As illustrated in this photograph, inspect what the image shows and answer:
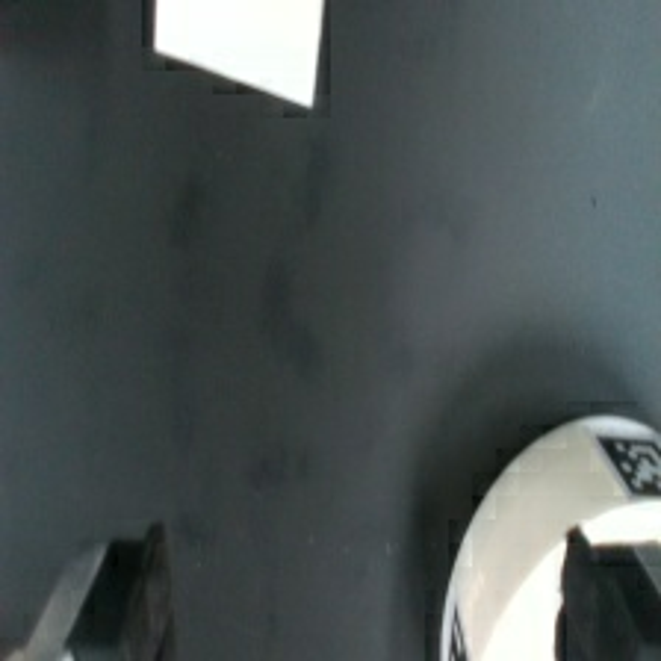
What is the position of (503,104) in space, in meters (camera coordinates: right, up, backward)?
(0.050, 0.037, -0.139)

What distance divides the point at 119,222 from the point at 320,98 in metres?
0.065

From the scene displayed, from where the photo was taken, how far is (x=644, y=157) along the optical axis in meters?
0.142

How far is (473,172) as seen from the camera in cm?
14.2

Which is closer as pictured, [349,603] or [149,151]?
[149,151]

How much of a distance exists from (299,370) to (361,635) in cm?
6.3

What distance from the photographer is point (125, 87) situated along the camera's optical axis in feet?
0.448

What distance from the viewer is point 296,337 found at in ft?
0.496

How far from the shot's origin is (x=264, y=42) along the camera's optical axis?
0.338ft

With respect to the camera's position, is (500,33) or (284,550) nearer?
(500,33)

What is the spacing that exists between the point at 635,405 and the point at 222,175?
142mm

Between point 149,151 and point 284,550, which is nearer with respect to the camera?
point 149,151

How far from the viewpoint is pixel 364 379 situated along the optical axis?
0.154 metres

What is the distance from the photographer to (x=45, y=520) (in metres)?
0.162

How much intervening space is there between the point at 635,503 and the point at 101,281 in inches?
6.34

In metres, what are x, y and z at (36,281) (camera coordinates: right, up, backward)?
(-0.094, 0.008, -0.147)

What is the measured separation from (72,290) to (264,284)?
0.197 ft

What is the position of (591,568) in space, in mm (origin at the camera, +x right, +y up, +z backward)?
(41, -22, -75)

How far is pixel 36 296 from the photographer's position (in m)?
0.148

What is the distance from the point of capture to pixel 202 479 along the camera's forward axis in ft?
0.523

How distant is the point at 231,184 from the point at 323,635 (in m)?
0.097
